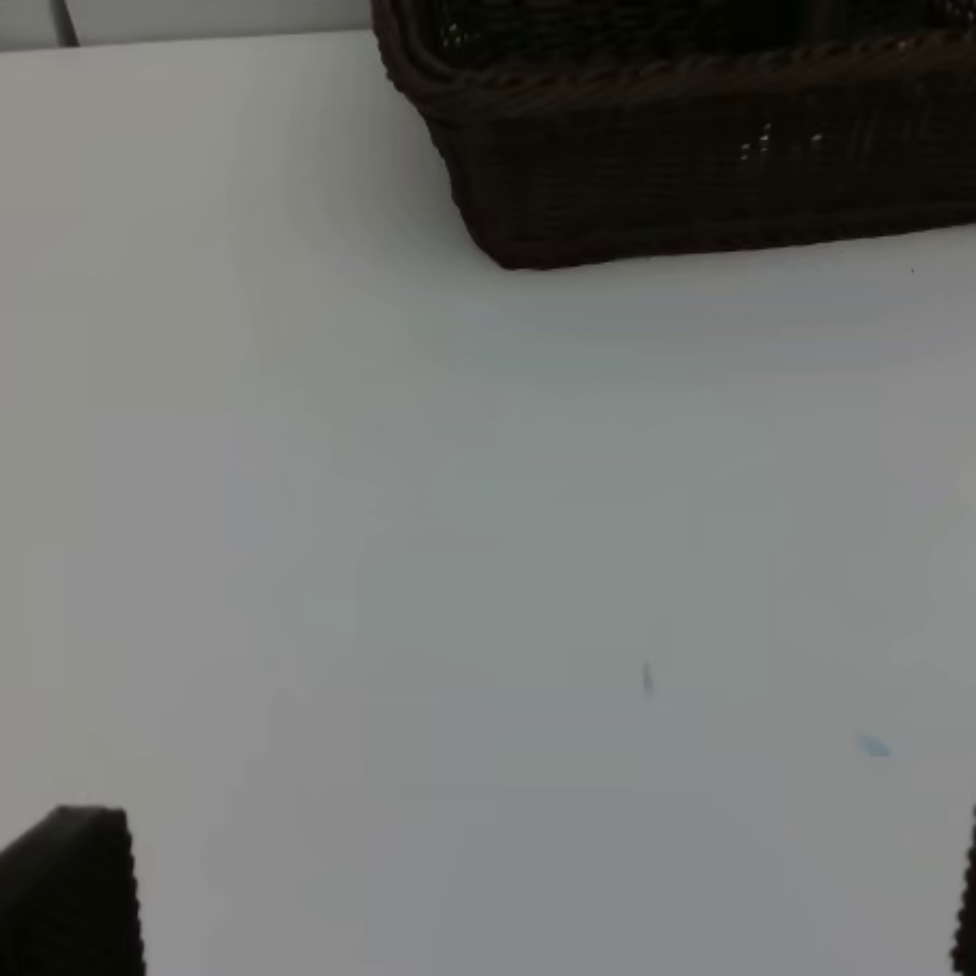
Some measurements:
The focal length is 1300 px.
the dark basket at <603, 130> ahead of fingertips along the gripper's axis (mm)	384
L/R of the dark basket at <603, 130> w.r.t. gripper	right
the dark basket at <603, 130> up/down offset (gripper frame) (mm)	up by 22
